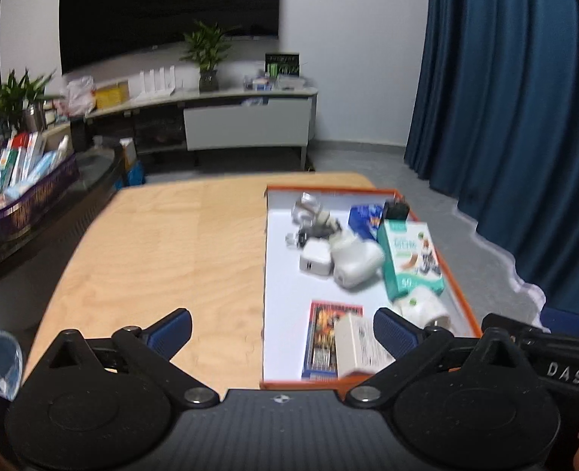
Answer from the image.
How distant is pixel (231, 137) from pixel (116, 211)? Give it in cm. 92.6cm or so.
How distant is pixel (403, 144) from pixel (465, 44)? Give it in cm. 93.8cm or so.
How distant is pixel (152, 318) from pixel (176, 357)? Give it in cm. 6.5cm or so.
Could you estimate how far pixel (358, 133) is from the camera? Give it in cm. It's roughly 179.4cm from the lens.
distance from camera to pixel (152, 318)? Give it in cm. Roughly 30.0cm from the viewpoint.
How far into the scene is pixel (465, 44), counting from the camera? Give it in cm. Somewhere near 97.2cm.
